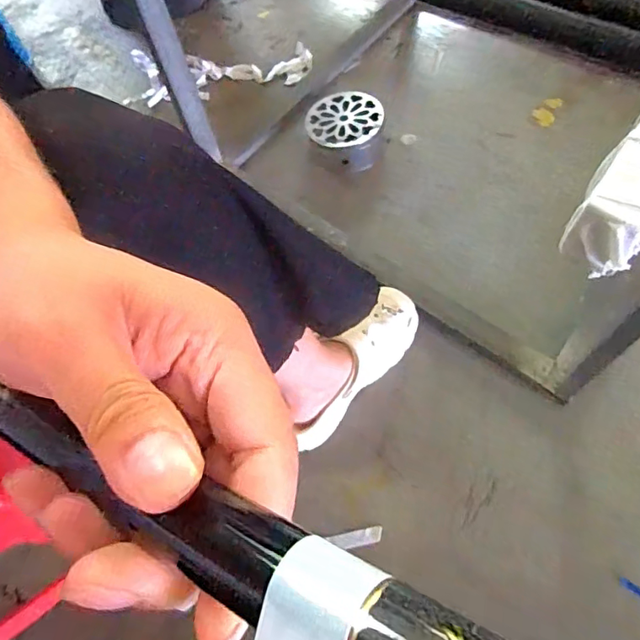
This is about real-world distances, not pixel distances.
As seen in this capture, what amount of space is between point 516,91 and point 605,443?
0.65 m

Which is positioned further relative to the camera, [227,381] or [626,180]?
[626,180]

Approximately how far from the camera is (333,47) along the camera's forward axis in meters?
1.01

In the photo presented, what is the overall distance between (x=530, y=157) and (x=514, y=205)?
0.358 ft

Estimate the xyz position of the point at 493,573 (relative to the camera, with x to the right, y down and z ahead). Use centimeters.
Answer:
(19.9, 28.9, 61.0)

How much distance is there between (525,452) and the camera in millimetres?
650

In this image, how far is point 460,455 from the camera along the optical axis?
65.6cm

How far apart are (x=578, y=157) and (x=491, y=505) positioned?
1.843 ft

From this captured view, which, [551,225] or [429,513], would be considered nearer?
[429,513]

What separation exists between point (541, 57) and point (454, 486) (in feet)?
2.67

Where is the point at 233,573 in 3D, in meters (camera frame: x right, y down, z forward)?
(-0.017, 0.049, 0.104)

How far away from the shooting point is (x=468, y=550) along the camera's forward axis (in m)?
0.62

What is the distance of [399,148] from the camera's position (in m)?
0.88

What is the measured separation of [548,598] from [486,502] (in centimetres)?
11.2

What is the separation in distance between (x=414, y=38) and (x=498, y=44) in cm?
16.5

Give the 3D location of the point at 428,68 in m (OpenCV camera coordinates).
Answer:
(0.214, -0.499, 0.970)

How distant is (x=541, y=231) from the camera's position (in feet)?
2.52

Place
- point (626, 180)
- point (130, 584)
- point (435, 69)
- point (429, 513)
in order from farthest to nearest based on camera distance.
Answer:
point (435, 69)
point (429, 513)
point (626, 180)
point (130, 584)

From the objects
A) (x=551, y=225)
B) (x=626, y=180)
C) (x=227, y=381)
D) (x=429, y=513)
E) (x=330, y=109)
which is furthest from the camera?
(x=330, y=109)

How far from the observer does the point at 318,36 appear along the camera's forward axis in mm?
1022

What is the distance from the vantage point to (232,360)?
0.454 feet

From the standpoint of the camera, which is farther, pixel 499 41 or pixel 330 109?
pixel 499 41

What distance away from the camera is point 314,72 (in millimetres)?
976
